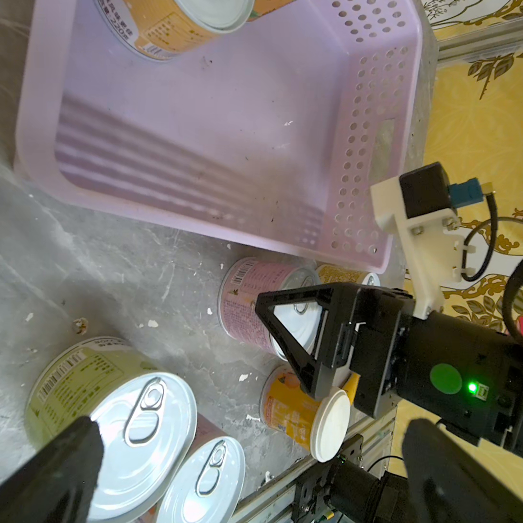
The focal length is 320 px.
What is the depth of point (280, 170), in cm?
32.7
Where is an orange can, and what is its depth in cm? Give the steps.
Pixel: (313, 421)
Endpoints: (262, 395), (345, 431)
Apparent size = √((345 − 262)² + (431 − 395)²) = 90 px
Actual size ≈ 9.1 cm
Distance = focal length × actual size ÷ apparent size = 320 × 9.1 ÷ 90 = 32.4 cm
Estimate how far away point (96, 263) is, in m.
0.203
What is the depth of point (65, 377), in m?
0.175
